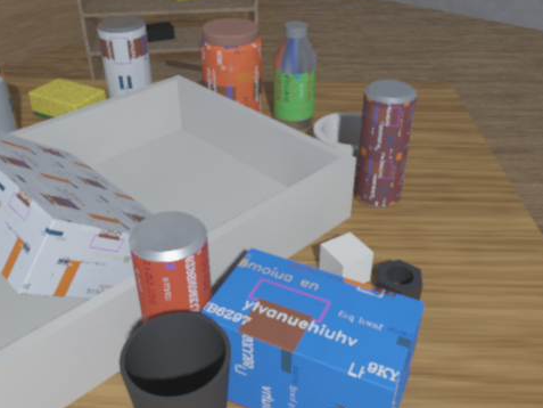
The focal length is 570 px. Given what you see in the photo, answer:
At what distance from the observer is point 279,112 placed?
2.546 ft

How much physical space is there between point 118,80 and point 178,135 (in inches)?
5.09

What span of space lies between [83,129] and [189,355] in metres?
0.390

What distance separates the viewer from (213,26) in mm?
752

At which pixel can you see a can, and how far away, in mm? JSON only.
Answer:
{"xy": [384, 141], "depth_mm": 583}

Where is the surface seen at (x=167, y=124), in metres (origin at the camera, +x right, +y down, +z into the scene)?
(-0.140, -0.107, 0.761)

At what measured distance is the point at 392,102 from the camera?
55.7 cm

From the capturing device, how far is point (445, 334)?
48.7 cm

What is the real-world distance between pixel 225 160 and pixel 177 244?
34.9 cm

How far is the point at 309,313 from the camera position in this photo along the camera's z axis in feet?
1.290

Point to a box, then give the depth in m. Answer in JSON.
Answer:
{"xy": [31, 207], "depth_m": 0.400}

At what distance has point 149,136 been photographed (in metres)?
0.747

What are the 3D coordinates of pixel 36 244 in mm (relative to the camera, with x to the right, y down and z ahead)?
(-161, 28, 388)

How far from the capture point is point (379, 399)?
1.160 feet

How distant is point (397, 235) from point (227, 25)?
370mm

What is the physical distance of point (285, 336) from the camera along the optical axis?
1.236 feet
